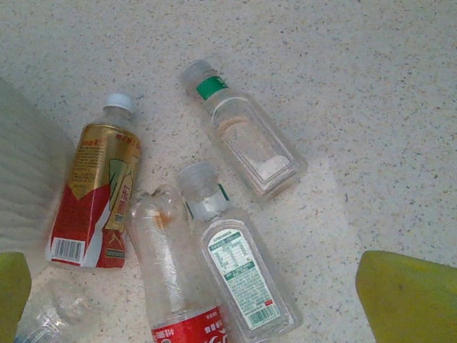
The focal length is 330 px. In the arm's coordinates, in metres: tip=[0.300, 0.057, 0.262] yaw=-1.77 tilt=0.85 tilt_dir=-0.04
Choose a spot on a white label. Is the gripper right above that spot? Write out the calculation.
White label: pixel (241, 270)
Spot straight below the gripper: (233, 272)
Error right in the picture ≈ 0.006 m
Error up in the picture ≈ 0.001 m
Picture right, in the arm's axes = (cos(yaw), sin(yaw)) = (cos(-1.77), sin(-1.77)) = (-0.198, -0.980)
Picture up, in the arm's axes = (-sin(yaw), cos(yaw)) = (0.980, -0.198)
Move = error right × picture right + error up × picture up = 0.006 × (-0.198, -0.980) + 0.001 × (0.980, -0.198) = (0.000, -0.006) m
Target = tip + move = (0.300, 0.057) + (0.000, -0.006) = (0.300, 0.051) m
Length of the move = √(0.000² + (-0.006)²) = 0.006 m
Lined up (within 0.02 m)? 0.006 < 0.02, so yes
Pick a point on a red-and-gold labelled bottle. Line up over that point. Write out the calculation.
Red-and-gold labelled bottle: pixel (97, 193)
Spot straight below the gripper: (233, 272)
Error right in the picture ≈ -0.120 m
Error up in the picture ≈ 0.068 m
Picture right, in the arm's axes = (cos(yaw), sin(yaw)) = (cos(-1.77), sin(-1.77)) = (-0.198, -0.980)
Picture up, in the arm's axes = (-sin(yaw), cos(yaw)) = (0.980, -0.198)
Move = error right × picture right + error up × picture up = -0.120 × (-0.198, -0.980) + 0.068 × (0.980, -0.198) = (0.090, 0.104) m
Target = tip + move = (0.300, 0.057) + (0.090, 0.104) = (0.390, 0.161) m
Length of the move = √(0.090² + 0.104²) = 0.138 m
Lined up to begin with (within 0.02 m)? 0.138 ≥ 0.02, so no
